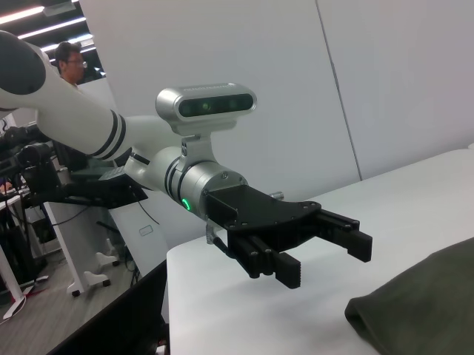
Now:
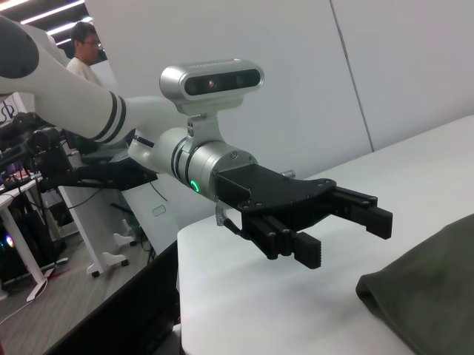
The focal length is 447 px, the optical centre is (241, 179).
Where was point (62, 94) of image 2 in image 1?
[64, 110]
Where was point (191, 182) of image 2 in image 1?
[183, 200]
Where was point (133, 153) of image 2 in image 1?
[129, 170]
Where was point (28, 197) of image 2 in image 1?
[11, 212]
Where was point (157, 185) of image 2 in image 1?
[145, 204]
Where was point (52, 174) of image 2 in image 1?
[40, 189]
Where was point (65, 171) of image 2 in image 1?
[54, 187]
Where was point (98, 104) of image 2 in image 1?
[98, 121]
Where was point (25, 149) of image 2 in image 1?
[15, 163]
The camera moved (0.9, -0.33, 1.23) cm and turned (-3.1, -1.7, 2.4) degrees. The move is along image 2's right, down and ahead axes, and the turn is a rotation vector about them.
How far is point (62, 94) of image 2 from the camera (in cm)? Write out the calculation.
In image 1: (64, 110)
Lens distortion: small
Corrected for the turn = (64, 110) rotated by (3.1, 1.7, -2.4) degrees = (74, 93)
Disparity in x = 74 - 62 = 12 px
Pixels from centre = 74 - 241 = -167 px
Depth = (focal length · move right - pixels from centre · move ahead) / disparity = (447 · 0.9 - (-167) · 1.23) / 12 = (402.3 - (-205.41)) / 12 = 607.71 / 12 = 50.6 cm
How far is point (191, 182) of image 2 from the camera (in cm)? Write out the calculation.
In image 1: (183, 200)
Lens distortion: small
Corrected for the turn = (183, 200) rotated by (3.1, 1.7, -2.4) degrees = (197, 178)
Disparity in x = 197 - 191 = 6 px, too small to triangulate
Depth by eye ≈ 52.2 cm
